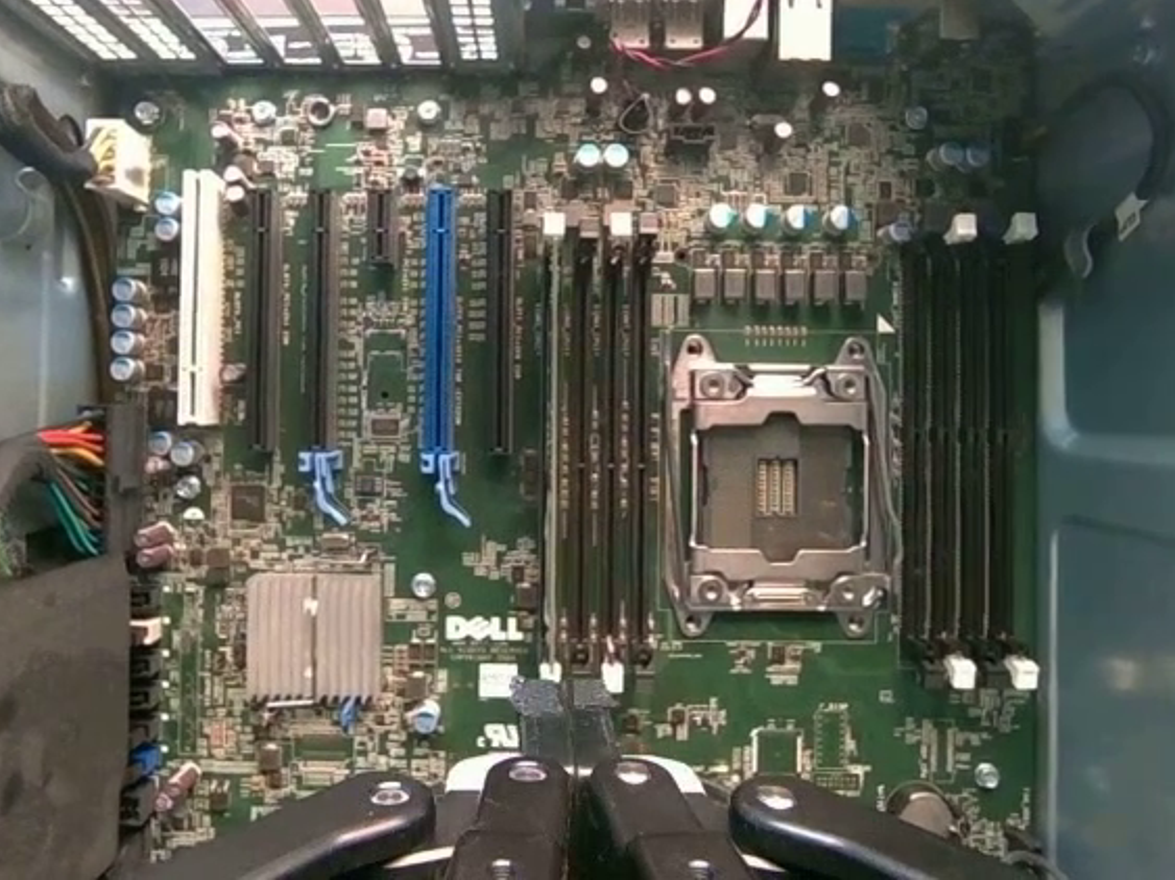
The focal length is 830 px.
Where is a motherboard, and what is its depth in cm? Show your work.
Position in the image: (579, 370)
Edges: (151, 440), (1030, 436)
Size in the image = sqrt((1030 - 151)^2 + (440 - 436)^2) = 879 px
Real size ≈ 30.5 cm
Distance = focal length * real size / size in the image = 830 * 30.5 / 879 = 28.8 cm
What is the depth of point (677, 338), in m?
0.288
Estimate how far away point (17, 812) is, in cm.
20.7
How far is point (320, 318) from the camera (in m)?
0.281
